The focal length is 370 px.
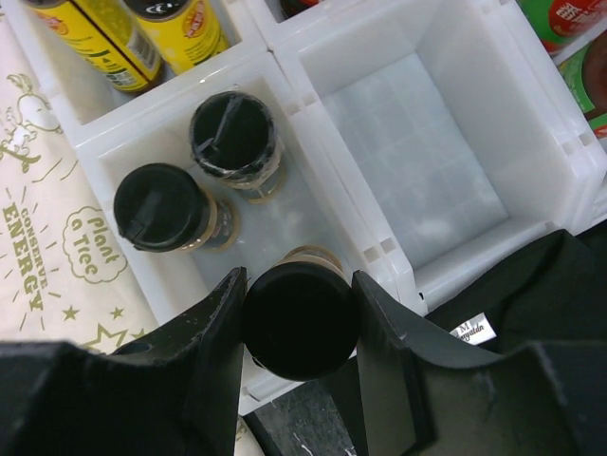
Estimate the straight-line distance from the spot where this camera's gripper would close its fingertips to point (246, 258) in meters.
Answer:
0.128

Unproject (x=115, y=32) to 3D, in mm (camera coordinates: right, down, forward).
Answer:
(-110, -114, 211)

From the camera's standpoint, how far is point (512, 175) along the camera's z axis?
244 millimetres

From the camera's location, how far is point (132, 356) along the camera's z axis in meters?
0.066

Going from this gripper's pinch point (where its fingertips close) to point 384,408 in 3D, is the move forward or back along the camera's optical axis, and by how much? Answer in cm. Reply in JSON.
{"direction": "back", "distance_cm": 5.7}

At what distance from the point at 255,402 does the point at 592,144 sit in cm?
24.2

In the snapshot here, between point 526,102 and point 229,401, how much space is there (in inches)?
8.22

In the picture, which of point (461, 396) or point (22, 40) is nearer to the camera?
point (461, 396)

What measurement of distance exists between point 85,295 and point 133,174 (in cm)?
10.1

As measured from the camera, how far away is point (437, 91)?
27.7 centimetres

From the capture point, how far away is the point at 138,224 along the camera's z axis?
0.547 feet

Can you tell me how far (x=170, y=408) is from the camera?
0.062 meters

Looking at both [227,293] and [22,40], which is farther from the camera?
[22,40]

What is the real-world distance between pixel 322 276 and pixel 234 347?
0.117 feet

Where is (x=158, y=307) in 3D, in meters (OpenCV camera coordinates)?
(-0.078, 0.040, 0.195)

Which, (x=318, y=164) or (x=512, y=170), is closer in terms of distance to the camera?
(x=318, y=164)

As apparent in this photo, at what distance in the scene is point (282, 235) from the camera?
0.272m

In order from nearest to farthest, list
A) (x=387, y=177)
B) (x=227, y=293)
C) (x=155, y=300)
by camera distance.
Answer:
(x=227, y=293)
(x=155, y=300)
(x=387, y=177)

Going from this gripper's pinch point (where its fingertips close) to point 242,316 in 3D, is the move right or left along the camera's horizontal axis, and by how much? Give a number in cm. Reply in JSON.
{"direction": "left", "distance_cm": 1.9}

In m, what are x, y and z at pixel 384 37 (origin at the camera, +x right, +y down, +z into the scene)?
(0.049, -0.122, 0.232)

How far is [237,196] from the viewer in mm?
274

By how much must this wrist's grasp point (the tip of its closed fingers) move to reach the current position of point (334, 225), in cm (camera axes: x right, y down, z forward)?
(1.7, -2.3, 6.1)

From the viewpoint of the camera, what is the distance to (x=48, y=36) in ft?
0.694

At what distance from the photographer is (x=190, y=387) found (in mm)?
72

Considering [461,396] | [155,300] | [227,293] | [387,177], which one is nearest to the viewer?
[461,396]

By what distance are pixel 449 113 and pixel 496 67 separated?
68 millimetres

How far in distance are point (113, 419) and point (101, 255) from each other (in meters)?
0.207
